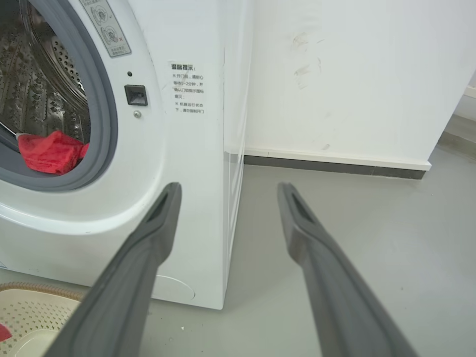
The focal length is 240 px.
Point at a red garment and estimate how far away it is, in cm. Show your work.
Pixel: (51, 152)
Edge pixels: (52, 133), (56, 174)
Span in the image = √((56 - 52)² + (174 - 133)²) = 41 px
Actual span ≈ 6.9 cm
Depth = focal length × actual span / span in the image = 240 × 6.9 / 41 = 40.4 cm
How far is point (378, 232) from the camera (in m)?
0.722
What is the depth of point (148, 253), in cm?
7.6
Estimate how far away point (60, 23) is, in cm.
23.5
